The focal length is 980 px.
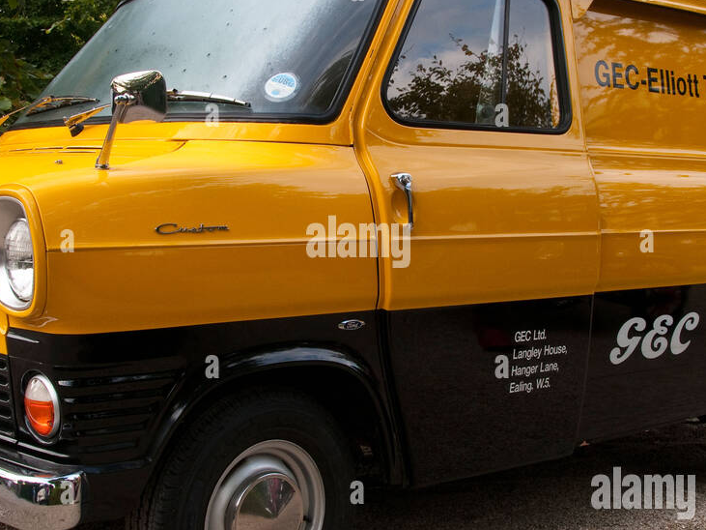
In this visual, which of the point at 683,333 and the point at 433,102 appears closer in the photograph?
the point at 433,102

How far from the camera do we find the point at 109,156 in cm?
307

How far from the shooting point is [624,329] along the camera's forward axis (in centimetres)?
418

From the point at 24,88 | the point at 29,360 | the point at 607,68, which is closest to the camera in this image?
the point at 29,360

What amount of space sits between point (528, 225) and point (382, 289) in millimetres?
736

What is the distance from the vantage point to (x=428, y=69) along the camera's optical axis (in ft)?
12.0

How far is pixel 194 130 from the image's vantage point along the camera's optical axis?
337 centimetres

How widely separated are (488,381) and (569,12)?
5.30 feet

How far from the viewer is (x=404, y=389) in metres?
3.44

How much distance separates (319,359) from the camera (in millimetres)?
3172

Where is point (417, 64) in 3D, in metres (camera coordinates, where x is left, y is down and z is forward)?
(-0.24, -0.74, 3.61)

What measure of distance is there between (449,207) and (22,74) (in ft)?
10.6

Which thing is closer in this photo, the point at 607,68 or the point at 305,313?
the point at 305,313

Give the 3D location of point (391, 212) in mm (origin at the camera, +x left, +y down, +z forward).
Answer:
(-133, -180, 3364)

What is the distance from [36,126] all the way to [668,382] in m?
2.98

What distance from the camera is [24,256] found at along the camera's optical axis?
2719mm

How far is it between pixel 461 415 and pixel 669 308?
132 cm

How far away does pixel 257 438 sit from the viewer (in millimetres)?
3119

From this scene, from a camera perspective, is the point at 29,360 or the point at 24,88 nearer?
the point at 29,360

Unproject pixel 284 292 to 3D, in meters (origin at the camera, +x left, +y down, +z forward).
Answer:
(0.22, 0.09, 3.11)

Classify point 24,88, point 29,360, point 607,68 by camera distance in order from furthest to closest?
point 24,88
point 607,68
point 29,360

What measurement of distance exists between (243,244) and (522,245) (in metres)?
1.22

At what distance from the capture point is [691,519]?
4.74 meters
